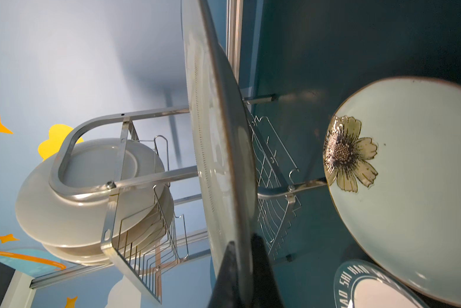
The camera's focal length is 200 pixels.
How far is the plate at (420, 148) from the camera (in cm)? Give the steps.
Actual span ≈ 18.7 cm
Edges: (420, 77), (420, 292)
Span in pixels = 292 - 77 = 215 px
Distance = focal length * actual span / span in pixels = 200 * 18.7 / 215 = 17.4 cm
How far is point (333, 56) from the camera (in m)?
0.276
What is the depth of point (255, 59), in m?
0.517
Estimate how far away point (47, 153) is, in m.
0.539
